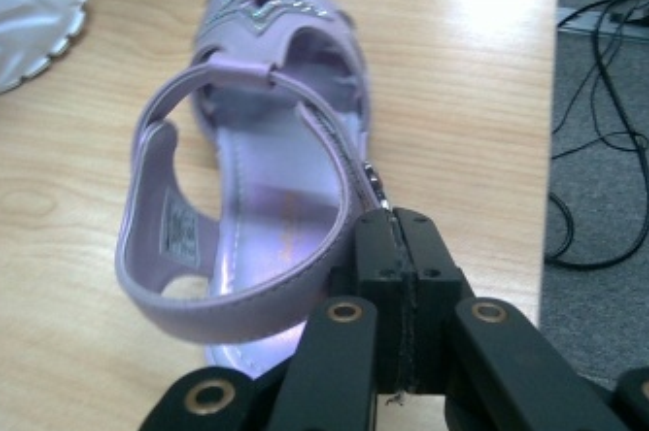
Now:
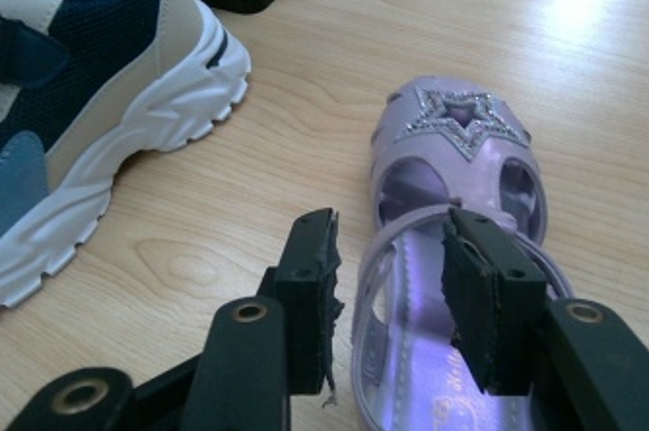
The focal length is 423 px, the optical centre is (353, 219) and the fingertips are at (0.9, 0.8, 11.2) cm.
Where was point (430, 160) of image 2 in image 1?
[223, 44]
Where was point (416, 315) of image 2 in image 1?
[250, 206]
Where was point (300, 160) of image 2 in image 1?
[143, 83]
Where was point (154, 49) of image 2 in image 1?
out of view
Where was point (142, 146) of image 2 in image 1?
out of view
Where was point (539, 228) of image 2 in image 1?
[364, 110]
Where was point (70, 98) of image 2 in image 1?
out of view
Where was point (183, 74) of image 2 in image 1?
out of view
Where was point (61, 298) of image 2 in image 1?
out of view
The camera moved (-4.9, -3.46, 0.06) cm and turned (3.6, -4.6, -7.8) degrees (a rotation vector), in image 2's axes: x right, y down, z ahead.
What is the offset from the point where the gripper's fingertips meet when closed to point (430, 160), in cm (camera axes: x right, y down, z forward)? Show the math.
In image 1: (223, 44)
Lens distortion: small
Corrected for the turn = (223, 44) rotated by (-3.6, 4.6, 7.8) degrees = (284, 64)
Disparity in x = 284 - 430 = -146 px
Pixels from centre = 284 - 353 = -69 px
Depth = (focal length * move right - pixels from centre * move ahead) / disparity = (423 * (-4.9) - (-69) * 0.06) / (-146) = (-2072.7 - (-4.14)) / (-146) = -2068.56 / (-146) = 14.2 cm
Right of the camera = (x - centre x) * depth / focal length = (430 - 353) * 14.2 / 423 = 2.6 cm
Down from the camera = (y - centre y) * depth / focal length = (160 - 219) * 14.2 / 423 = -2.0 cm
Offset = (right, down, depth) - fingertips = (2.6, -2.0, 14.2) - (0.9, 0.8, 11.2) = (1.7, -2.8, 3.0) cm
If I closed now, would that point be between the fingertips? no
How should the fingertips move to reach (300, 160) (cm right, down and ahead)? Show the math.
In image 1: (143, 83)
Lens distortion: small
Corrected for the turn = (143, 83) rotated by (-3.6, 4.6, 7.8) degrees = (205, 92)
Disparity in x = 205 - 300 = -95 px
Pixels from centre = 205 - 353 = -148 px
Depth = (focal length * move right - pixels from centre * move ahead) / disparity = (423 * (-4.9) - (-148) * 0.06) / (-95) = (-2072.7 - (-8.88)) / (-95) = -2063.82 / (-95) = 21.7 cm
Right of the camera = (x - centre x) * depth / focal length = (300 - 353) * 21.7 / 423 = -2.7 cm
Down from the camera = (y - centre y) * depth / focal length = (160 - 219) * 21.7 / 423 = -3.0 cm
Offset = (right, down, depth) - fingertips = (-2.7, -3.0, 21.7) - (0.9, 0.8, 11.2) = (-3.6, -3.8, 10.5) cm
If I closed now, would that point be between the fingertips? no
